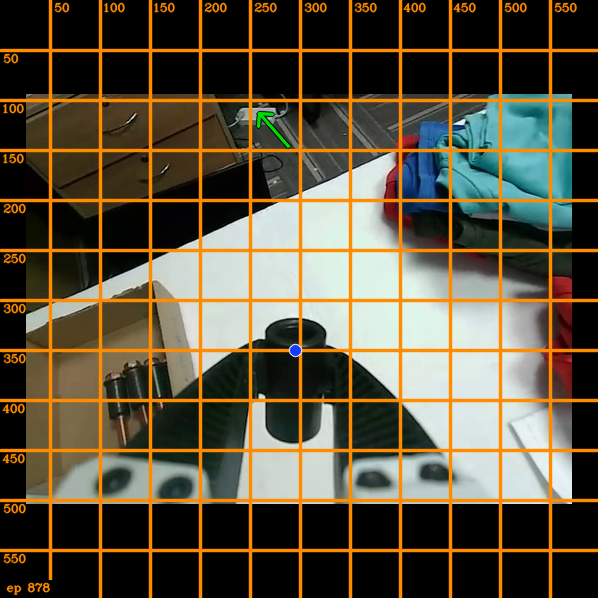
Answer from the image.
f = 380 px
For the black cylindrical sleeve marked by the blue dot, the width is 1.9 cm.
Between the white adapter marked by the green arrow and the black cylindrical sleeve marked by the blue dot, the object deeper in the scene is the white adapter.
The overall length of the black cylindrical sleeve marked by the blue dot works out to 4.4 cm.
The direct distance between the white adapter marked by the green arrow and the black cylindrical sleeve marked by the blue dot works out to 177.5 cm.
